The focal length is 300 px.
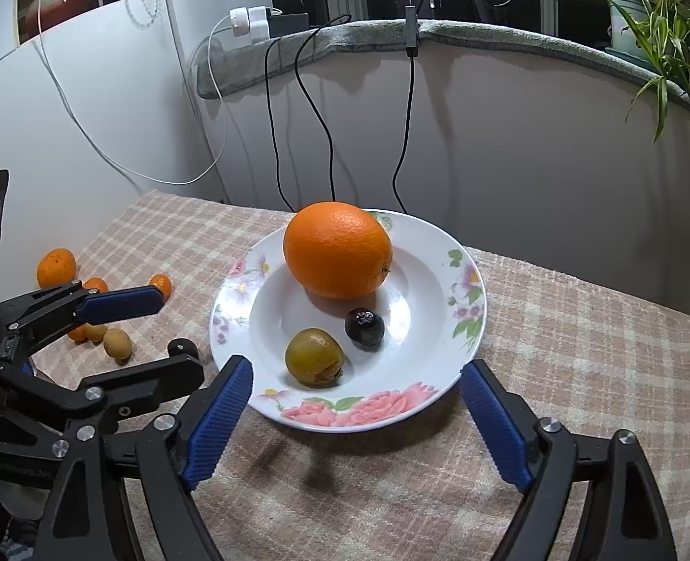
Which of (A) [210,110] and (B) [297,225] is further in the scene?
(A) [210,110]

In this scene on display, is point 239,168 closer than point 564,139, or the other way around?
point 564,139

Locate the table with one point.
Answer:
(575, 344)

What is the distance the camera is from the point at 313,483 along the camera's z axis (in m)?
0.137

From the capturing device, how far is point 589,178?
0.898 feet

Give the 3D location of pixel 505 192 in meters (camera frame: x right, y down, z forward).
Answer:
(0.217, -0.120, 0.357)

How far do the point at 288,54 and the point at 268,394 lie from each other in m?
0.433

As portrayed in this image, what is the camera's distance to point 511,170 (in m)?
0.331

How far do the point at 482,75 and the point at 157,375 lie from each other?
0.396m

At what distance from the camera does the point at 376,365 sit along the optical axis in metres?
0.177

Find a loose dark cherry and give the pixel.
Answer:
[183, 348]

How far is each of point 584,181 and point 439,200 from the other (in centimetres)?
21.7

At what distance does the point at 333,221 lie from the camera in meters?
0.182

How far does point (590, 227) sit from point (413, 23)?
0.349 metres

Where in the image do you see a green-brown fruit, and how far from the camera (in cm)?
(313,358), 15.9 cm

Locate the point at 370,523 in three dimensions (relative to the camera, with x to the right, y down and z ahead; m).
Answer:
(0.012, 0.124, 0.118)

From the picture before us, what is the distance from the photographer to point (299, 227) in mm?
192

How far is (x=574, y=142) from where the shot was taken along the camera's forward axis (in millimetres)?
257

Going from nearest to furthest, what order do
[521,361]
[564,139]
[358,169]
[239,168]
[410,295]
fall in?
1. [521,361]
2. [410,295]
3. [564,139]
4. [358,169]
5. [239,168]

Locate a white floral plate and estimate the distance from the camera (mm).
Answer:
[368,412], 137 mm

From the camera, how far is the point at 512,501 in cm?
11.0
